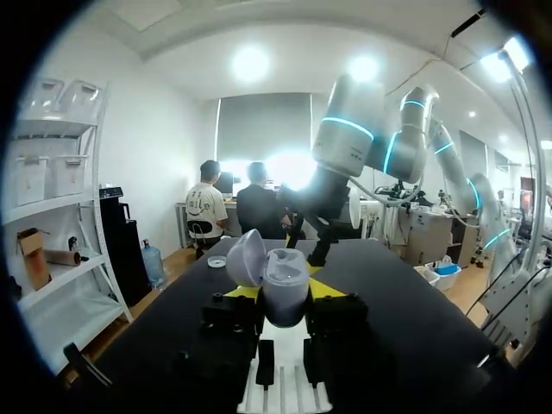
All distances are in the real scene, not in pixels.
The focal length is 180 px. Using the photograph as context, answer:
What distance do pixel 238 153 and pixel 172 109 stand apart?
129.1 centimetres

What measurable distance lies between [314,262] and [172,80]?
2.919 meters

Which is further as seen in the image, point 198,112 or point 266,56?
point 198,112

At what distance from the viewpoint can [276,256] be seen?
4.15 inches

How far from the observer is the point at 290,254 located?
0.107m

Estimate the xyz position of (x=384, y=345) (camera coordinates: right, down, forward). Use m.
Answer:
(0.158, 0.213, 0.195)

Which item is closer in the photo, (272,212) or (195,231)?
(272,212)

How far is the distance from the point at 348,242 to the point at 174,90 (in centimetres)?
283.2

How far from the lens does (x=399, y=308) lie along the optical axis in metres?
0.278

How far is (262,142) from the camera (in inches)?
107.12

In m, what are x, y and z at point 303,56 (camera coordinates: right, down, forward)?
(0.228, -1.862, 1.590)

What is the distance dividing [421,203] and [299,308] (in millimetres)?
2263

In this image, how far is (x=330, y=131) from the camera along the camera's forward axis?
26.1 cm

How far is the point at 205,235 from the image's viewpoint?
5.373 ft

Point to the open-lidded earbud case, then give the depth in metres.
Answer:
(285,278), 0.089 metres

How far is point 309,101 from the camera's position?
100.86 inches

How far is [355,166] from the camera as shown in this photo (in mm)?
268

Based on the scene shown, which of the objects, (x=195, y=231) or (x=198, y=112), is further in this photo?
(x=198, y=112)
